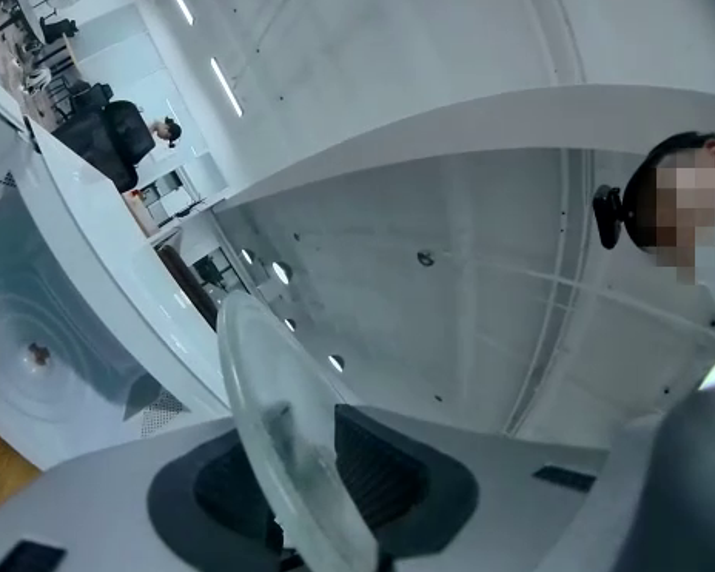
<question>Which one is more in the foreground, the spot at pixel column 248, row 87 or the spot at pixel column 470, row 225? Answer in JSON.</question>
<answer>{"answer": "spot at pixel column 470, row 225"}</answer>
<question>Work out how much farther the spot at pixel column 513, row 270 lies from the camera than the spot at pixel column 144, row 321 does. Report lengths in m. Answer in JSON.</question>
<answer>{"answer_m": 1.97}</answer>
<question>Can you tell how far the spot at pixel column 464, row 238 is from the camera? Report lengths in m. Answer in JSON.</question>
<answer>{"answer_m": 2.24}</answer>
<question>Give the depth of the spot at pixel column 439, row 273 relative to the camera. Report lengths in m. Answer in JSON.</question>
<answer>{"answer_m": 2.67}</answer>
